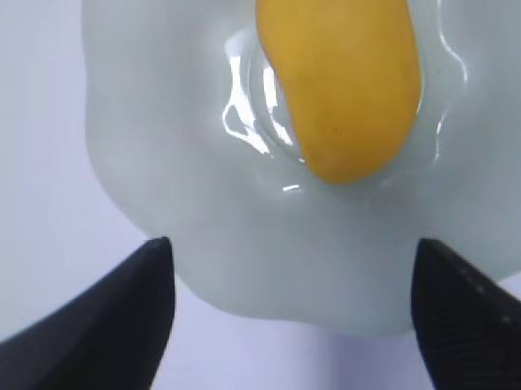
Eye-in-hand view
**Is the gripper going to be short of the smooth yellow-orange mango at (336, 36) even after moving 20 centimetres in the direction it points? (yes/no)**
no

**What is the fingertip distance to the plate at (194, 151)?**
Close to 12.0 centimetres.

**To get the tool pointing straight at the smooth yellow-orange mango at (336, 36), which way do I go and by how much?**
Adjust 1.9 centimetres to the right and 5.2 centimetres up.

